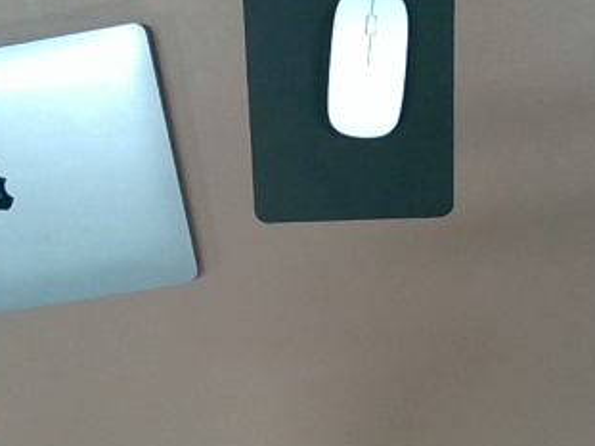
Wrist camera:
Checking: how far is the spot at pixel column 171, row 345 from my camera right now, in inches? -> It's about 25.5 in away.
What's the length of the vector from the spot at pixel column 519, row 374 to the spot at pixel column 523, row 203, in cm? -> About 15.4 cm, straight-line.
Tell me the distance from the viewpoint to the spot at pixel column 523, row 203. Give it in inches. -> Depth: 24.1 in.
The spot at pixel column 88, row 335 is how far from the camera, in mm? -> Looks like 647 mm.
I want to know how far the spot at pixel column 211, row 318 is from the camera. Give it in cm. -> Around 64.2 cm.
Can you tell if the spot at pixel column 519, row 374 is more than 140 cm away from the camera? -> Nope.
